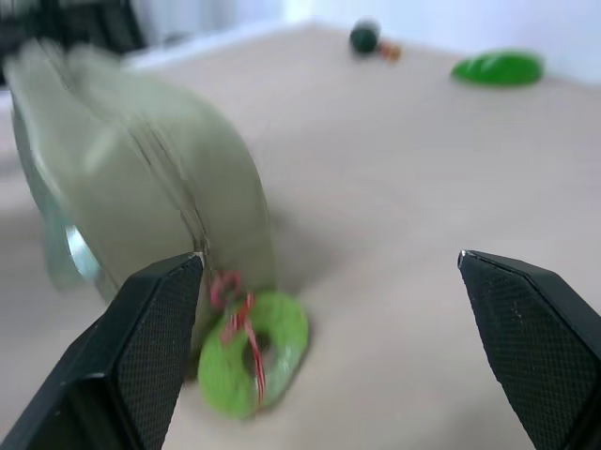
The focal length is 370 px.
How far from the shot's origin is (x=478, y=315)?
0.310 ft

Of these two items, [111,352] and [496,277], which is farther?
[496,277]

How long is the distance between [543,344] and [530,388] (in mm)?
11

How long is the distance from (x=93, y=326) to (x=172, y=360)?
0.058 feet

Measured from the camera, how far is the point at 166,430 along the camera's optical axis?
0.240ft

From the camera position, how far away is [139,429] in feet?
0.205

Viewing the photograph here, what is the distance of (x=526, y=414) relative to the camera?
0.073 metres

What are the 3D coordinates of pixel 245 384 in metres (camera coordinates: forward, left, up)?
(0.188, 0.026, -0.083)

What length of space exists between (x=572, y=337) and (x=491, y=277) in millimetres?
25

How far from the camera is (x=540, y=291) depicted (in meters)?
0.071

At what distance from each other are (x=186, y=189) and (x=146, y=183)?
0.018m

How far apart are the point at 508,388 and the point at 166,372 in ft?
0.239

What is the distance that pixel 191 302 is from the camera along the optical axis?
9.1 cm

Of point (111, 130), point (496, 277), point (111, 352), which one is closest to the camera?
point (111, 352)

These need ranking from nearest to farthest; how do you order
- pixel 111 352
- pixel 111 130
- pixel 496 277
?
pixel 111 352 < pixel 496 277 < pixel 111 130

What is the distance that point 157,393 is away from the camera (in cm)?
6.9

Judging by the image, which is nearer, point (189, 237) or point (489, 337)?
point (489, 337)

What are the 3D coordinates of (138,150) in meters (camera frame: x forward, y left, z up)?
(0.155, 0.067, 0.031)

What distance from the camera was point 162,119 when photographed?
0.539ft

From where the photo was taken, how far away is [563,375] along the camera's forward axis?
0.064 metres

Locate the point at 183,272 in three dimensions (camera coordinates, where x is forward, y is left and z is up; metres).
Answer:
(0.086, 0.026, -0.011)

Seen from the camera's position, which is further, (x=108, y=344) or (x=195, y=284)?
(x=195, y=284)

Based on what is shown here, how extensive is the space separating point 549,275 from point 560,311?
12 mm
